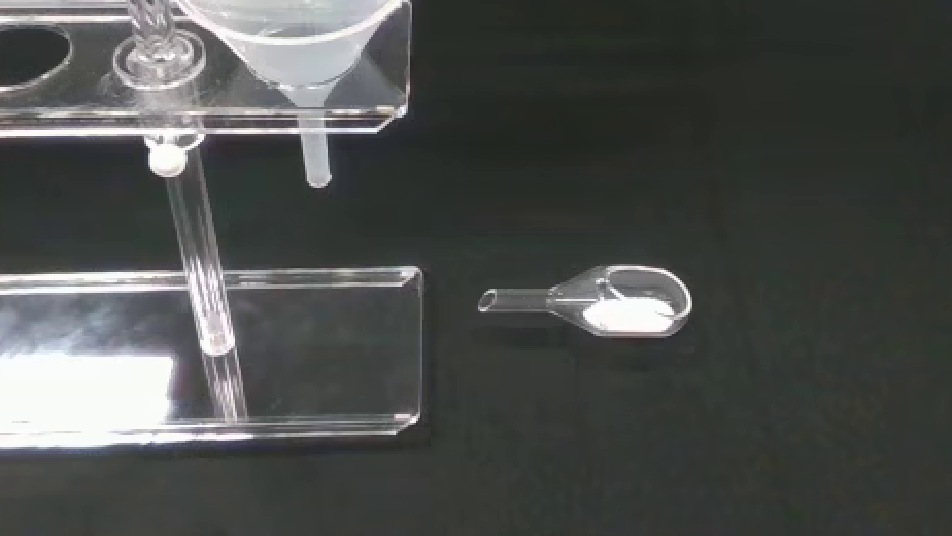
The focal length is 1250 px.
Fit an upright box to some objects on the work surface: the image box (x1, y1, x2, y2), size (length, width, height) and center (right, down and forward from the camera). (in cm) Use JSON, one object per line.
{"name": "clear glass scoop", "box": [478, 264, 692, 338], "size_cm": [10.3, 2.7, 1.8], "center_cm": [5.5, 1.6, 63.7]}

